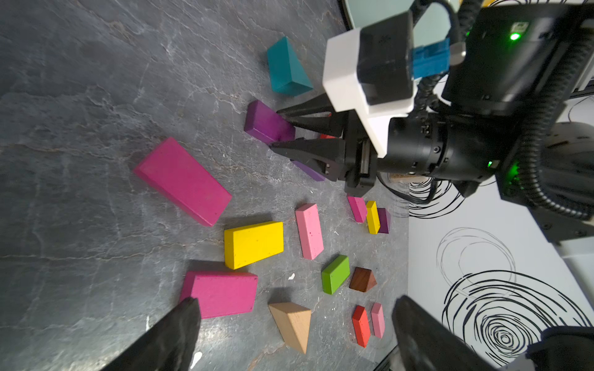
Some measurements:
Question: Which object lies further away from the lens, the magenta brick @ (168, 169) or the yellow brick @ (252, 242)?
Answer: The yellow brick.

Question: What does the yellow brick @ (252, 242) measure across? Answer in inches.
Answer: 1.2 in.

